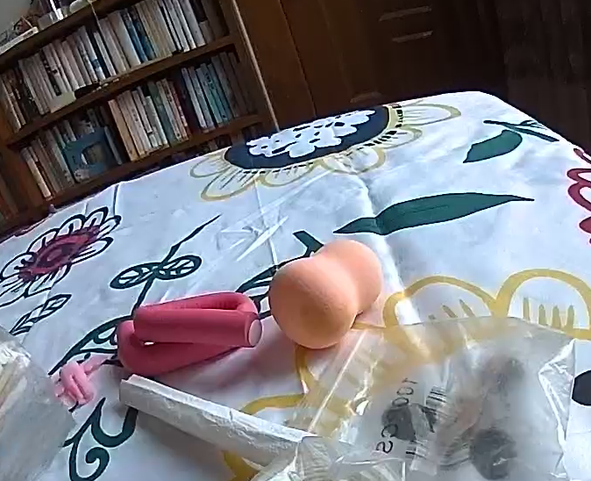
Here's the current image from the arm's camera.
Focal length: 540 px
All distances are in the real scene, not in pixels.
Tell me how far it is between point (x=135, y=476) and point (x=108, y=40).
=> 1.599 m.
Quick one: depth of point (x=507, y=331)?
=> 0.199 m.
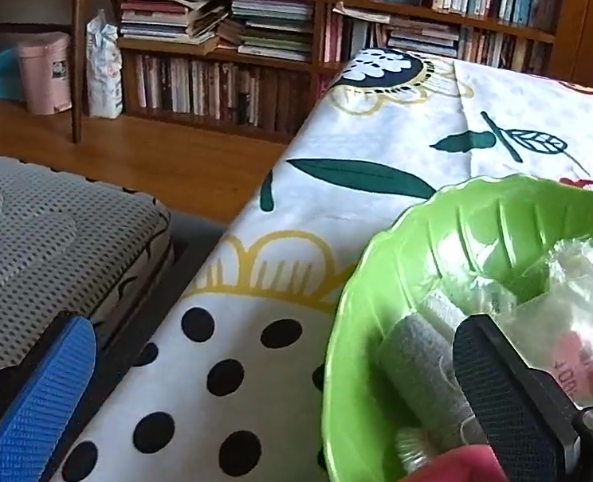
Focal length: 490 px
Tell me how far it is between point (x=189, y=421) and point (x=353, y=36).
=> 1.566 m.
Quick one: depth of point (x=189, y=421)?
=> 0.188 m.
